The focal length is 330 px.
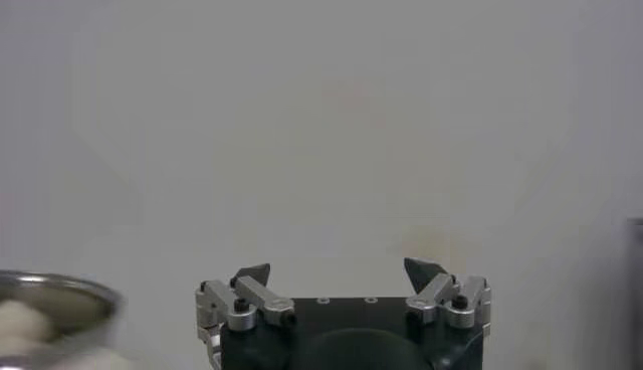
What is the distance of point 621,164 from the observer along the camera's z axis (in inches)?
23.55

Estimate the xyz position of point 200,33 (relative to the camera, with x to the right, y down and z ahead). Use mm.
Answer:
(-238, -303, 633)

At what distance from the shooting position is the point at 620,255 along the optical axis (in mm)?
584

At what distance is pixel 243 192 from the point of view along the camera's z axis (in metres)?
0.613

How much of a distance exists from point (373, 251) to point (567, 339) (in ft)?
1.210

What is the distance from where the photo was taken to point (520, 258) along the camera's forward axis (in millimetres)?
592

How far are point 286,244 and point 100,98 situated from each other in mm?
458

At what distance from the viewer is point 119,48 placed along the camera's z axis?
63.8 centimetres

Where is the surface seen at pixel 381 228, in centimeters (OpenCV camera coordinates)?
(10.5, 6.8, 60.8)

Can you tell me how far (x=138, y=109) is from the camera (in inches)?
24.68

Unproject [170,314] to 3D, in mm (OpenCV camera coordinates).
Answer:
(-281, 224, 601)

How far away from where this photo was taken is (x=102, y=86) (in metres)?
0.634

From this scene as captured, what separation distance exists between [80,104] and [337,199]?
1.737 ft

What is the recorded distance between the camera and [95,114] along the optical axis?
63.2cm

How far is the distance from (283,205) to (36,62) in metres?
0.569

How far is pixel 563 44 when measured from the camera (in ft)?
2.032

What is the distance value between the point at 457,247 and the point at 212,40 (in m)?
0.601

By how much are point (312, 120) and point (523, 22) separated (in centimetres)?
44.3
